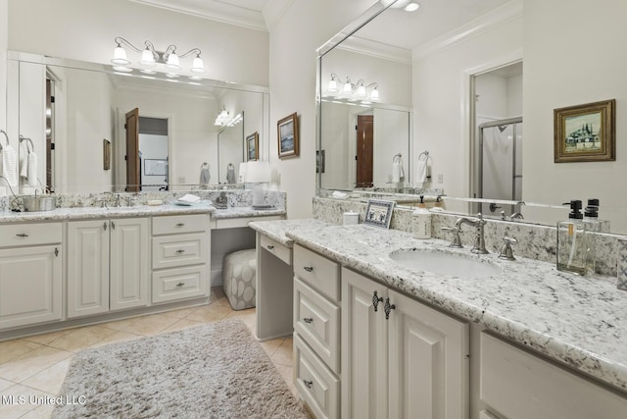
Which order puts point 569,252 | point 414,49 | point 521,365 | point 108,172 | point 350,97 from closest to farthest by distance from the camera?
point 521,365 → point 569,252 → point 414,49 → point 350,97 → point 108,172

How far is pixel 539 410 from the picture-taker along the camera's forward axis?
0.60 m

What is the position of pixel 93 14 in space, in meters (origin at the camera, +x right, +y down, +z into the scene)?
(-1.91, -1.69, 2.89)

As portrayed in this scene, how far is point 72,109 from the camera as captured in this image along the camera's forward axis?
2.83 m

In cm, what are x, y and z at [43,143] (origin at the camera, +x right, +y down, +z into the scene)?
(-221, -54, 272)

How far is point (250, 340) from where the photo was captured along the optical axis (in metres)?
2.31

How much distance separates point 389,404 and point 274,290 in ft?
4.55

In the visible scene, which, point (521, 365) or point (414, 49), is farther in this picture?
point (414, 49)

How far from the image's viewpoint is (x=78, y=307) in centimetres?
250

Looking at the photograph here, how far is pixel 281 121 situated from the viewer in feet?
10.7

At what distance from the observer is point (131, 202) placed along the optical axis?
10.1 ft

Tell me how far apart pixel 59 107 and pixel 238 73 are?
1.62m

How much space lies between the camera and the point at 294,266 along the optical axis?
5.45ft

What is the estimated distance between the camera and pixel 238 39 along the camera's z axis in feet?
11.4

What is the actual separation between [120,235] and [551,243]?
9.02 ft

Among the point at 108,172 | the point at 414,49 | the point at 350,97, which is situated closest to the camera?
the point at 414,49

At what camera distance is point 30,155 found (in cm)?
263

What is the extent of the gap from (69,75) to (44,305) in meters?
1.87

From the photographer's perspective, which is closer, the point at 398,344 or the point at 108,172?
the point at 398,344

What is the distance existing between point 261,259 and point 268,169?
1397 millimetres

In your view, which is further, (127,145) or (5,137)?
(127,145)

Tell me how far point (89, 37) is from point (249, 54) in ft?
4.66

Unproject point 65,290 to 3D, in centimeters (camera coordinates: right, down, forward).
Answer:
(-183, 60, 246)
